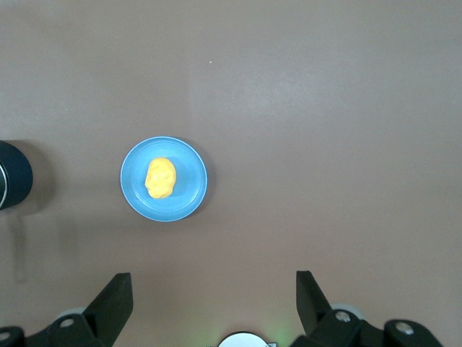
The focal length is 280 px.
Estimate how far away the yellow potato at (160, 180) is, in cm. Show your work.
True size ≈ 8.8 cm
Edges: (160, 157), (160, 197)
Size in pixels = 197 − 157 = 40 px
Distance = focal length × true size ÷ size in pixels = 280 × 8.8 ÷ 40 = 61.6 cm
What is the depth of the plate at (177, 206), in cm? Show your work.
True size ≈ 20.0 cm
Edges: (120, 179), (206, 179)
Size in pixels = 206 − 120 = 86 px
Distance = focal length × true size ÷ size in pixels = 280 × 20.0 ÷ 86 = 65.1 cm
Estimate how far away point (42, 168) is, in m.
0.660
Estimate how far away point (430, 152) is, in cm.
66.3
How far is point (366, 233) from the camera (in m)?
0.698
